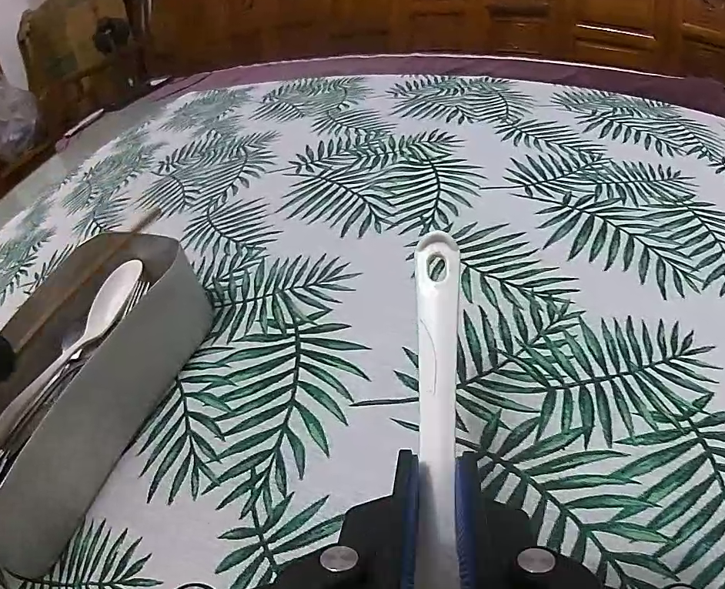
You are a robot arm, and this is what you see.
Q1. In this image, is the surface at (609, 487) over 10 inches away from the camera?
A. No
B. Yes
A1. A

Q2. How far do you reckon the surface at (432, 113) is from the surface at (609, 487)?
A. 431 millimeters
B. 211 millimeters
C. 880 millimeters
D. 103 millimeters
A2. A

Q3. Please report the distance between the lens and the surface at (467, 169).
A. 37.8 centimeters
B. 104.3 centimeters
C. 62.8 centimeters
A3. A

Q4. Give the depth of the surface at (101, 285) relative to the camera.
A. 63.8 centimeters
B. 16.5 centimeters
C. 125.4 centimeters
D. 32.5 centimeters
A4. D

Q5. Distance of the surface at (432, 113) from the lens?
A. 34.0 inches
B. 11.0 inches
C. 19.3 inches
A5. C

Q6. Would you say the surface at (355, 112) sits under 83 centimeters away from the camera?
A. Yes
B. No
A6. A

